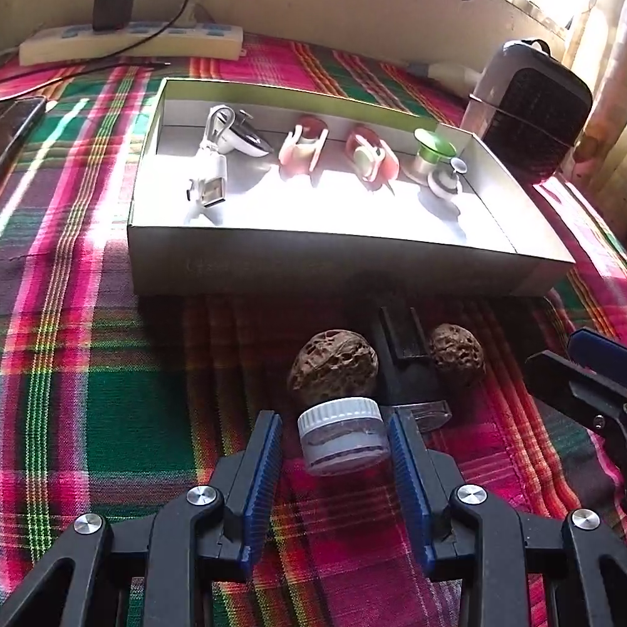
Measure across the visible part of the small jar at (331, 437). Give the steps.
Actual size ≈ 2.6 cm
Edges: (301, 443), (385, 427)
Size in pixels = sqrt((385 - 301)^2 + (443 - 427)^2) = 86 px
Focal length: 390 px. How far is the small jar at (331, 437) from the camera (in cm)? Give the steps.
Depth = focal length * actual size / size in pixels = 390 * 2.6 / 86 = 11.8 cm
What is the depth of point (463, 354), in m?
0.148
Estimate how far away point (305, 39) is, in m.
0.445
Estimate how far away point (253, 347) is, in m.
0.145
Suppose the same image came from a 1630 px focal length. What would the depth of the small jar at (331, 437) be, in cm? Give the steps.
Depth = focal length * actual size / size in pixels = 1630 * 2.6 / 86 = 49.3 cm
